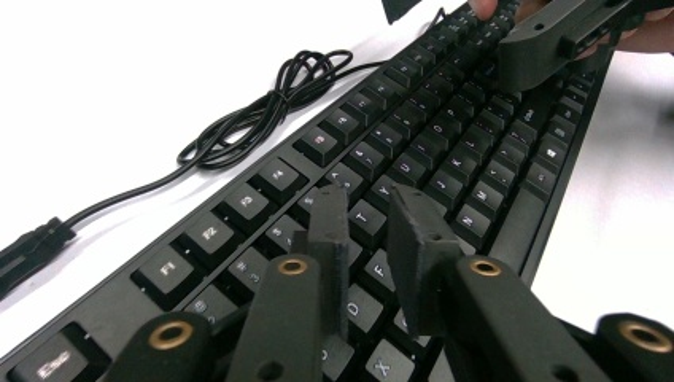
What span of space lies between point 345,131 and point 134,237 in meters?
0.106

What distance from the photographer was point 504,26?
277mm

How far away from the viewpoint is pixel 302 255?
7.4 cm

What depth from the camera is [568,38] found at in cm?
14.7

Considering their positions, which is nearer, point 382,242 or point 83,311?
point 83,311

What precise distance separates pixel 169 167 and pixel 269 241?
2.88 inches

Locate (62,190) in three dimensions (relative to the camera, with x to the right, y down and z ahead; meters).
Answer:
(-0.122, 0.000, 0.152)

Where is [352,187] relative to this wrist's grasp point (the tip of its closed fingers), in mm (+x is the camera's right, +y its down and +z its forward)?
(-3, -9, 41)

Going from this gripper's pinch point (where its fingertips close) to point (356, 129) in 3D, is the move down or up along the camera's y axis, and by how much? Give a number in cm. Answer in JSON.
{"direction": "up", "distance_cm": 3.9}

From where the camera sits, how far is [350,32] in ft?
0.872

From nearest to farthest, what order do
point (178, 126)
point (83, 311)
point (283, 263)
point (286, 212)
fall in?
1. point (283, 263)
2. point (83, 311)
3. point (286, 212)
4. point (178, 126)

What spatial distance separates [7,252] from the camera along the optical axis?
12.4 centimetres

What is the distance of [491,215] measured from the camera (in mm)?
162

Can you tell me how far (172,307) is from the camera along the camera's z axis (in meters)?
0.116

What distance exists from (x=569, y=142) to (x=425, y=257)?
0.606 ft

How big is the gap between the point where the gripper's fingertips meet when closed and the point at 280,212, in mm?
44

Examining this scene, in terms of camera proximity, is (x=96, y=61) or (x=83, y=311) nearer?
(x=83, y=311)

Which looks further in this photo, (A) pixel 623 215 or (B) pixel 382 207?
(A) pixel 623 215

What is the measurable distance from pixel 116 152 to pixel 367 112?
0.128 m

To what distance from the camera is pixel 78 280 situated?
132 mm

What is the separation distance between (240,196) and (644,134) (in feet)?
0.956

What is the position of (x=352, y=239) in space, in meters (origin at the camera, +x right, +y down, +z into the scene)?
(0.006, 0.020, 0.143)

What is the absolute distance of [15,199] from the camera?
145 millimetres

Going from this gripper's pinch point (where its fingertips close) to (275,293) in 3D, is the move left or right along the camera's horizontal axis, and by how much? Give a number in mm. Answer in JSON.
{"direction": "left", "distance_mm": 21}

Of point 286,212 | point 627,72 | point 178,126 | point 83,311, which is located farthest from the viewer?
point 627,72

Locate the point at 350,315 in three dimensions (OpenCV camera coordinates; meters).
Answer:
(0.005, 0.044, 0.122)

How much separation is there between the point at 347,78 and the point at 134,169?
0.462 ft
